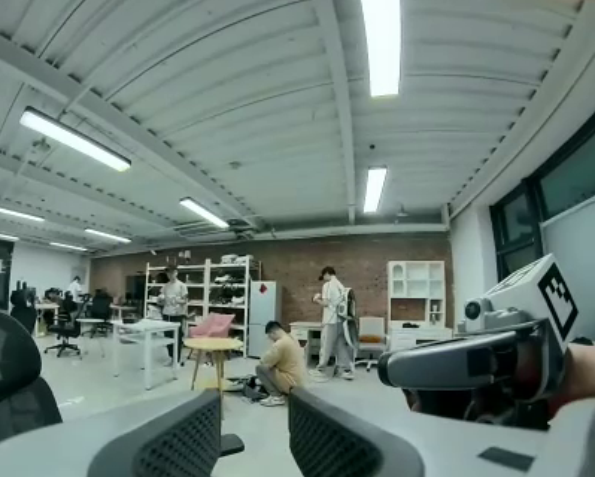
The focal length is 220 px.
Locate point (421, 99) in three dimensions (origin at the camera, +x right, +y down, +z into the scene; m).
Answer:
(1.174, -1.307, 1.917)

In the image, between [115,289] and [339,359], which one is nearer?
[339,359]

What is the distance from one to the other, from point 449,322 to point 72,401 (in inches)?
221.13

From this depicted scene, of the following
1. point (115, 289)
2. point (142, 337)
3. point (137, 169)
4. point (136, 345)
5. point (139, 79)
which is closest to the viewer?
point (139, 79)

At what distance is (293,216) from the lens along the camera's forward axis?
4795 mm

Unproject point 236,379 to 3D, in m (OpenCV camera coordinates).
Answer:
(-0.716, 1.753, 2.374)

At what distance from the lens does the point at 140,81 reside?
1.50 metres

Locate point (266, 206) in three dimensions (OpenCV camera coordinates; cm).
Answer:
(-58.2, -61.9, 427.8)

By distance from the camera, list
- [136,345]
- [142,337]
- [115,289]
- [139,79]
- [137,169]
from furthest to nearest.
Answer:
[115,289]
[136,345]
[137,169]
[142,337]
[139,79]

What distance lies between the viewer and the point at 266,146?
263.2cm

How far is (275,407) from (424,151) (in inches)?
134.15

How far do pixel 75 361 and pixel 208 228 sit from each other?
12.095ft

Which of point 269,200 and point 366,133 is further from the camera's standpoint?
point 269,200

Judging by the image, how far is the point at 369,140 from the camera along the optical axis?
254.8 cm

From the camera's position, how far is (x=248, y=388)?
2.15 metres

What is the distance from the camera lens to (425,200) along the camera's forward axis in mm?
3885

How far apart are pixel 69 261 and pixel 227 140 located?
537.4cm

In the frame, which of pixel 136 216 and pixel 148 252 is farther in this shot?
pixel 148 252

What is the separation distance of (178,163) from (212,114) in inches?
33.16

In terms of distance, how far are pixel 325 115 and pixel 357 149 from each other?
68.4 cm

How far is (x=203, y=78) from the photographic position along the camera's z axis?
1.65 meters

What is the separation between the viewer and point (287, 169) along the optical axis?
10.198ft

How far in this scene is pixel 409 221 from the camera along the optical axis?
4319 millimetres
